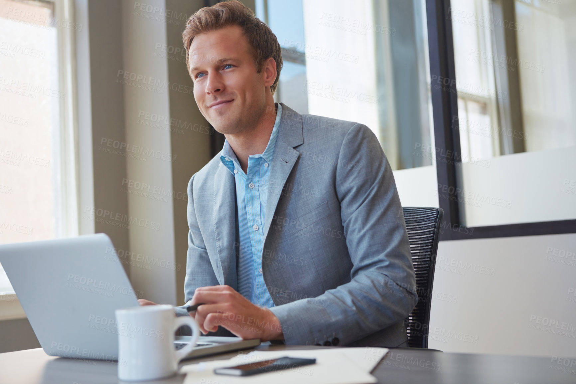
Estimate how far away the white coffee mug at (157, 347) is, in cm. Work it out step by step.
Opposite edges: (117, 335), (199, 335)
True span parallel to the image plane ≈ 11.5 cm
Apparent span = 199 - 117 = 82 px
Focal length ≈ 510 px
Depth = focal length · true span / apparent span = 510 · 11.5 / 82 = 71.5 cm
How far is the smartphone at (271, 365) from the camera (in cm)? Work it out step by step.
Opposite edges: (218, 374), (314, 358)
True span parallel to the image plane ≈ 13.5 cm
Apparent span = √((314 - 218)² + (374 - 358)²) = 97 px
Depth = focal length · true span / apparent span = 510 · 13.5 / 97 = 71.0 cm
